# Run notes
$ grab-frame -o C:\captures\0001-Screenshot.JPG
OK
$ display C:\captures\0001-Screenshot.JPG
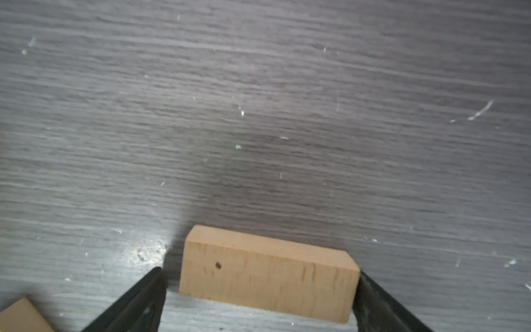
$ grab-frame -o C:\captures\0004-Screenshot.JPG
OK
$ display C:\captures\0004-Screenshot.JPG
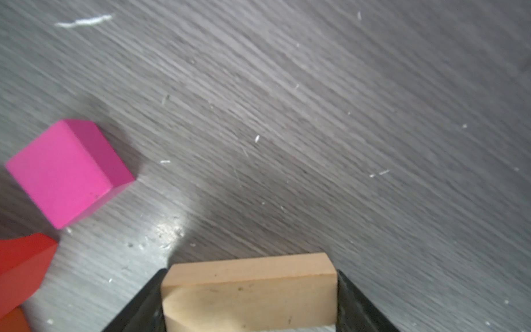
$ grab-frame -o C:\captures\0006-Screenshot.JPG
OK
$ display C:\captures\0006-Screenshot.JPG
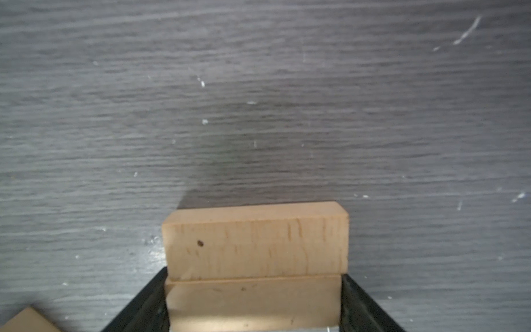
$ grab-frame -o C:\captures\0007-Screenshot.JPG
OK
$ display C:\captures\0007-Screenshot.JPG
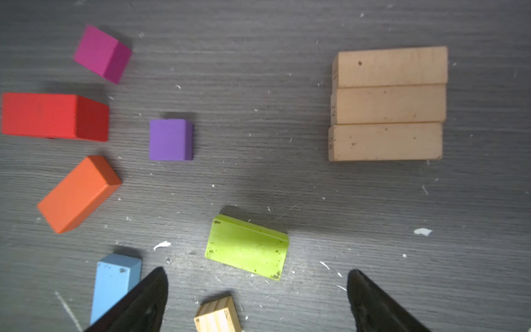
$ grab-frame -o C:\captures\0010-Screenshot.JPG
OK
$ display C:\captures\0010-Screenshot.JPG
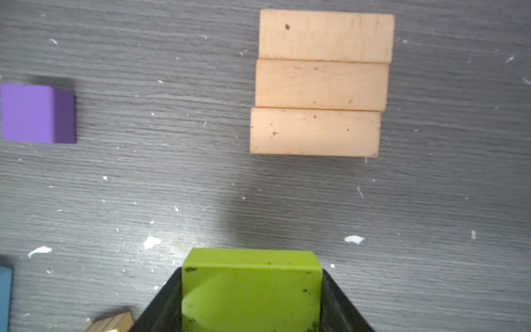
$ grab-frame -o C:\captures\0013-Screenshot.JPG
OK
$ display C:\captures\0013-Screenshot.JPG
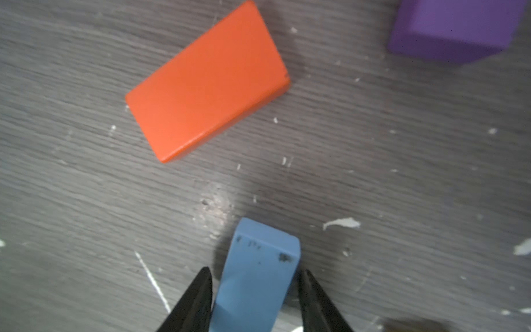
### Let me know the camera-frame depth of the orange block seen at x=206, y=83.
7.0 cm.

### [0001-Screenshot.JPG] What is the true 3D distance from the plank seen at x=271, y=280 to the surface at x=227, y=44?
9.7 cm.

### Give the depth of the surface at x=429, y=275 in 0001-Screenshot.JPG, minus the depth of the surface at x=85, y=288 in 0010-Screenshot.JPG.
-2.8 cm.

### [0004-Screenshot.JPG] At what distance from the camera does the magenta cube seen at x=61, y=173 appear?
7.1 cm.

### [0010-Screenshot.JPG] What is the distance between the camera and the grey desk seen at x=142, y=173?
12.2 cm.

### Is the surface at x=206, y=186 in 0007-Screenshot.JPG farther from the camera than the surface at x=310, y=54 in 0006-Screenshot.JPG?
Yes.

